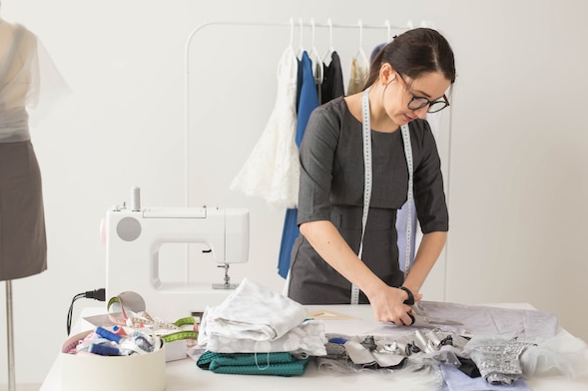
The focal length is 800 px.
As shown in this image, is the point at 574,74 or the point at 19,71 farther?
the point at 574,74

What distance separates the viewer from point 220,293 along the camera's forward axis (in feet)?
7.56

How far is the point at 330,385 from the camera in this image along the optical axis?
1.70 metres

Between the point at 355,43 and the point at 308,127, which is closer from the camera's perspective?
the point at 308,127

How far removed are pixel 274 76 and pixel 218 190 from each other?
62 cm

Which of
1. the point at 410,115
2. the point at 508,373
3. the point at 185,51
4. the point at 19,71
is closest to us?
the point at 508,373

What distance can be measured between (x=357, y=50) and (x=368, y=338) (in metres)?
2.25

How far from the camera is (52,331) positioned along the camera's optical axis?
3.94 metres

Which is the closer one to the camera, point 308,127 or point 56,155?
point 308,127

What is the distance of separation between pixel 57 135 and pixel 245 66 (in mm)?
960

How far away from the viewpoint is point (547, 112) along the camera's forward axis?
4079 mm

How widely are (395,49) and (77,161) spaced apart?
2.09m

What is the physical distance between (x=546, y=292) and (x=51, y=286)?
2536mm

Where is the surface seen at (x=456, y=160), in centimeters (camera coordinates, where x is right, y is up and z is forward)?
(83, 18, 405)

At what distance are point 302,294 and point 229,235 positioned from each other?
0.33m

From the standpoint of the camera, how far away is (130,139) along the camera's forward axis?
3.86 meters

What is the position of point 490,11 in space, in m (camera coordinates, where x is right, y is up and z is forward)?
(0.98, 0.91, 3.97)

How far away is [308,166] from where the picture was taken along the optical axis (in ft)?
7.59

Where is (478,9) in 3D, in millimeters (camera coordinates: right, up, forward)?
(915, 923, 3960)

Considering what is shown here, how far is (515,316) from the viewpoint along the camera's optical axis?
2185mm

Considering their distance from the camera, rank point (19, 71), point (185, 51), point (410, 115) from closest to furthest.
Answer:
point (410, 115) → point (19, 71) → point (185, 51)

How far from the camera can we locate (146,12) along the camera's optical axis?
3787mm

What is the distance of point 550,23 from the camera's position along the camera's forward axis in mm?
4014
